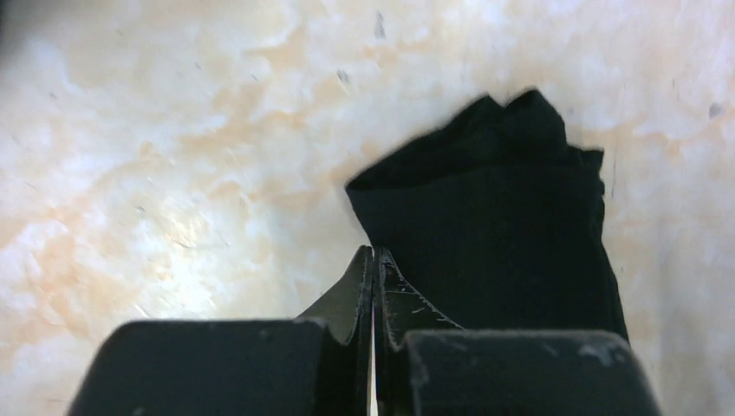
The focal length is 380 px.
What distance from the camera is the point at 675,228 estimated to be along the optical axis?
17.0 centimetres

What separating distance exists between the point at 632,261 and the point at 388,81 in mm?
137

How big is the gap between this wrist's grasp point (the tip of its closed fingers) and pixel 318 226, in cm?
2.9

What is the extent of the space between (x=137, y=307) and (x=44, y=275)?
0.133 ft

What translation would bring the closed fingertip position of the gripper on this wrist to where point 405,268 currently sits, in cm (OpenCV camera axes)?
(1.4, 0.7, 1.6)

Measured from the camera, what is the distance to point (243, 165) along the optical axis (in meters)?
0.158

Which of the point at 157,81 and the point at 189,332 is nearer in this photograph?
the point at 189,332

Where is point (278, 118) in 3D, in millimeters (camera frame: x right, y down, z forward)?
(-40, -38, 157)

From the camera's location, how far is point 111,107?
15.3 cm

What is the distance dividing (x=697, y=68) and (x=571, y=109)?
5.9 centimetres

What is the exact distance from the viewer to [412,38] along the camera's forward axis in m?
0.156

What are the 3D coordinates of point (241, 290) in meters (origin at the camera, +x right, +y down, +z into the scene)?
(-0.058, 0.036, 0.163)

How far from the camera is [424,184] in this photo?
6.26 inches

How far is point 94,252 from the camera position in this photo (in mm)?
158

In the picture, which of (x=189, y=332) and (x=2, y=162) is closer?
(x=189, y=332)

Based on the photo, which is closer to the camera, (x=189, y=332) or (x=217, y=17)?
(x=189, y=332)

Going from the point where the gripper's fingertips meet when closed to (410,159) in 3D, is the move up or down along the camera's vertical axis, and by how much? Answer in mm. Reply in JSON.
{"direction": "up", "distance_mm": 40}

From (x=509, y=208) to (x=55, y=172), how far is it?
19.1 centimetres

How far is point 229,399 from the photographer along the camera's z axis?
0.098ft

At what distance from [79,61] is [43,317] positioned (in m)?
0.109

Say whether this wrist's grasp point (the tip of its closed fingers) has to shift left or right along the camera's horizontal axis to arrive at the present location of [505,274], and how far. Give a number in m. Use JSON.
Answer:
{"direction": "right", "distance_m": 0.058}

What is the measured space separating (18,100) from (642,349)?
294 millimetres

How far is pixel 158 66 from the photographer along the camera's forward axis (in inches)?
6.00

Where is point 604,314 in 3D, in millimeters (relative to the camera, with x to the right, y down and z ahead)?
(104, 48, 167)

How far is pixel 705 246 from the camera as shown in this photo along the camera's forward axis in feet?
0.563
